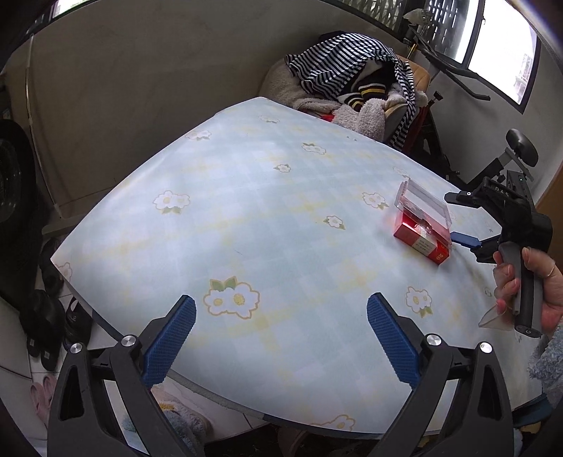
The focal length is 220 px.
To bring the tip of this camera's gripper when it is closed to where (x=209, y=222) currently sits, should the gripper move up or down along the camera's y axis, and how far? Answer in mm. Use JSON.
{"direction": "up", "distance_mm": 47}

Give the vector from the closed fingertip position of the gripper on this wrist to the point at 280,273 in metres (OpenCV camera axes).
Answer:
(0.001, 0.001, 0.064)

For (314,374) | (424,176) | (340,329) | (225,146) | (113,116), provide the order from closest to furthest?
(314,374)
(340,329)
(225,146)
(424,176)
(113,116)

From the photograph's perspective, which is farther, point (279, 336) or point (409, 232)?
point (409, 232)

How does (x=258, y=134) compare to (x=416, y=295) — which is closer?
(x=416, y=295)

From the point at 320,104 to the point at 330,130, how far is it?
1.080ft

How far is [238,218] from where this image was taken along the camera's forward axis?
22.6 centimetres

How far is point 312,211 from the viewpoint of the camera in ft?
0.837

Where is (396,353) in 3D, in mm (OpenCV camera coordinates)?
(49, 50, 72)

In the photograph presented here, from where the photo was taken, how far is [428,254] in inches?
9.46

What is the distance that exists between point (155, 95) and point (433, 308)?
1075 mm

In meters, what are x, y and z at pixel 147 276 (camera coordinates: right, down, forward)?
(-0.119, 0.038, 0.166)

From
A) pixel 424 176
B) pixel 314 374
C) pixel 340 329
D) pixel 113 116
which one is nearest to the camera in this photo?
pixel 314 374

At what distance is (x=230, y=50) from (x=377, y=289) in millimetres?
994

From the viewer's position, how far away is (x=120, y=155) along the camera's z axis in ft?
2.533

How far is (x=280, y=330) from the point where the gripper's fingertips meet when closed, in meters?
0.053

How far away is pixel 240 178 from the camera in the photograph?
0.887 feet

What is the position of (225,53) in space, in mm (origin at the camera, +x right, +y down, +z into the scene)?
(-229, -758, 657)

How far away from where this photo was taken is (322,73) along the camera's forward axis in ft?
2.123

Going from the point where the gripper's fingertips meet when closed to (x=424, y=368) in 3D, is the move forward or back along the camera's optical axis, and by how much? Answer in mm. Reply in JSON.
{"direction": "back", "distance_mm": 77}

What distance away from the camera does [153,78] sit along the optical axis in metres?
0.598

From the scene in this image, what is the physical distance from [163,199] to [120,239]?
6.9cm

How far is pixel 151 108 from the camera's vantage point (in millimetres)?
697

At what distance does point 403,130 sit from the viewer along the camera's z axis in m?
0.605

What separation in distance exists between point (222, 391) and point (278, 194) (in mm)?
218

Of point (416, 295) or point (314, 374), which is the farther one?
point (416, 295)

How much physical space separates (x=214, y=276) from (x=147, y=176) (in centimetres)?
17.7
